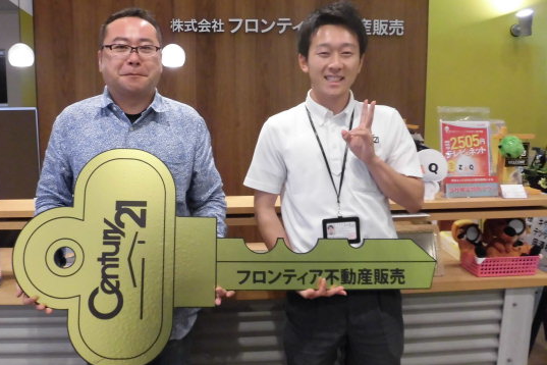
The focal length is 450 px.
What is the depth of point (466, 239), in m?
1.81
